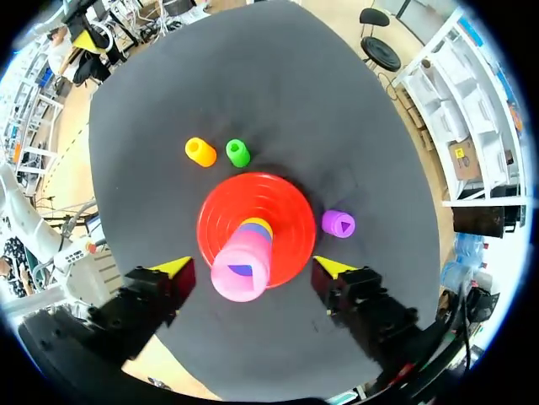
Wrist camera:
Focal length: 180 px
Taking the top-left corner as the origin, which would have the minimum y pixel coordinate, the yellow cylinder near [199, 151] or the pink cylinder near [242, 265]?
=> the yellow cylinder
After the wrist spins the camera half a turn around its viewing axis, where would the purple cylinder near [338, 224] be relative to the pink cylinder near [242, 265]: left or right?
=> left
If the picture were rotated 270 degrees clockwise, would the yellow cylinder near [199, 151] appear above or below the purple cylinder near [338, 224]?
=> below
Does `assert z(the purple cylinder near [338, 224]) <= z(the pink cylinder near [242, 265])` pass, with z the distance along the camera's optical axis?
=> no
